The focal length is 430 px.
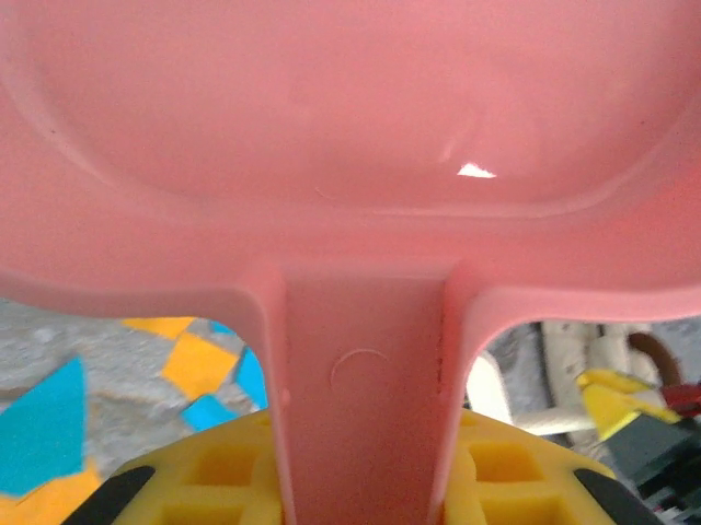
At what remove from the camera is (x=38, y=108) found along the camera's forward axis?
72mm

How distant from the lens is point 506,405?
366 mm

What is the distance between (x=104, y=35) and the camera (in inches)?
2.83

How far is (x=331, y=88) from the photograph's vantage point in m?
0.07

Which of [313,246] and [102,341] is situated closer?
[313,246]

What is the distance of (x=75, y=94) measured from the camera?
0.243ft

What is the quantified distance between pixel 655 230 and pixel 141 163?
8.7cm

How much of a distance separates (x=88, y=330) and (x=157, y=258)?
312 millimetres

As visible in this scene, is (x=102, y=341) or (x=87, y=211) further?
(x=102, y=341)

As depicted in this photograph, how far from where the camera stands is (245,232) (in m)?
0.07

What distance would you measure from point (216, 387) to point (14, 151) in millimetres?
328

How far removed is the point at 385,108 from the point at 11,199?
6.0 centimetres

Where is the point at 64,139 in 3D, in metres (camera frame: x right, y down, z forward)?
(-0.051, -0.022, 0.074)

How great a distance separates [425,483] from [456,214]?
0.04 meters

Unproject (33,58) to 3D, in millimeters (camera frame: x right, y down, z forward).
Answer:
(-54, -34, 71)

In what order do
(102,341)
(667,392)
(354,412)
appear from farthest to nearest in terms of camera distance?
(667,392) > (102,341) > (354,412)

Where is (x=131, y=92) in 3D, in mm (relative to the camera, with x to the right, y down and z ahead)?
(-39, -30, 75)

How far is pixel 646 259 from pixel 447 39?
1.86 inches

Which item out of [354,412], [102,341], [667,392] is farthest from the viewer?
[667,392]

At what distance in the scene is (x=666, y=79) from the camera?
0.07 metres

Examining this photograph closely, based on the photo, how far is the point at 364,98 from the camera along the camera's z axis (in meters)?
0.07

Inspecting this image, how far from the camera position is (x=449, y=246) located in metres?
0.07

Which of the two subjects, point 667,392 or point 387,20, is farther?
point 667,392
